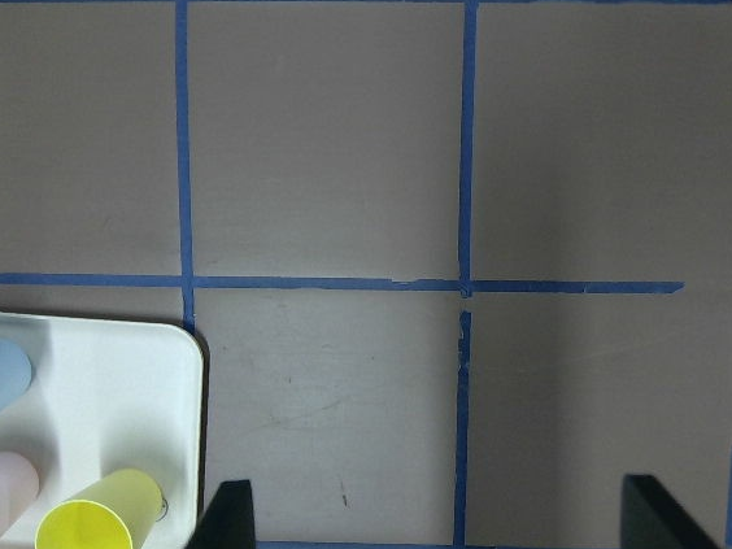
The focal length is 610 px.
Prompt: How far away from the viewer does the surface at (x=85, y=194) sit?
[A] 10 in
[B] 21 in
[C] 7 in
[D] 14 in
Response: B

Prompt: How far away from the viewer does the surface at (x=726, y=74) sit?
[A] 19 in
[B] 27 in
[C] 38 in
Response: A

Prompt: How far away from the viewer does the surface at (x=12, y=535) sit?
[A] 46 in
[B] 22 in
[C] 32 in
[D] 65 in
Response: B

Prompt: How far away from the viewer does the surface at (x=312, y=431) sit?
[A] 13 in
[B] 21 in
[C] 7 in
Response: B

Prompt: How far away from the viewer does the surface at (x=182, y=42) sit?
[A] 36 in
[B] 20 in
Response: B

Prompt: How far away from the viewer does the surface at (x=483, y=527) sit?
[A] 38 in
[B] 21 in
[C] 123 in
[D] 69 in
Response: B

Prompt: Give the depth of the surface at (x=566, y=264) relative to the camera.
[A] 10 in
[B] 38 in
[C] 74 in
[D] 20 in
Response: D

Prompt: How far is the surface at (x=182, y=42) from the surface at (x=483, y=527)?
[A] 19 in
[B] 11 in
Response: A

